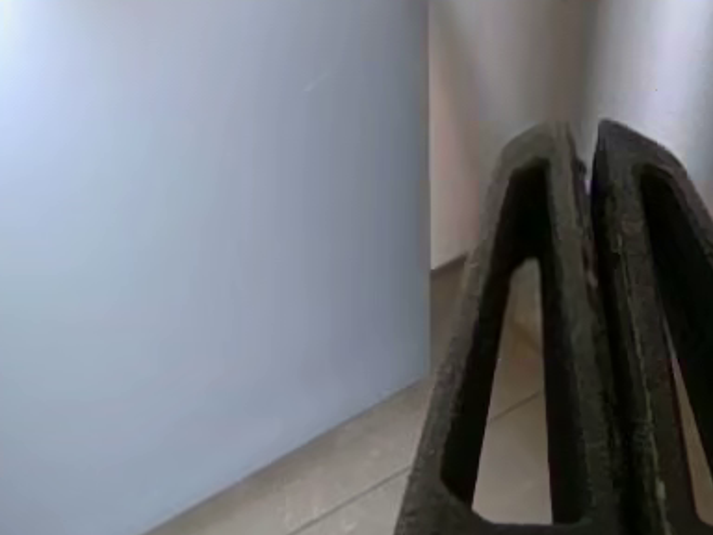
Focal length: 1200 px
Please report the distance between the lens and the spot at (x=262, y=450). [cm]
130.1
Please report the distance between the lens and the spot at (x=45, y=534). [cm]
119.5
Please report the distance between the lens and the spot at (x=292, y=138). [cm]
102.6
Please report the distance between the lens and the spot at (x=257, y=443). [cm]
128.6
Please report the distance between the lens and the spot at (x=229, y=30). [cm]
92.1
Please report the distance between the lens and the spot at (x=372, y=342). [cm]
128.0
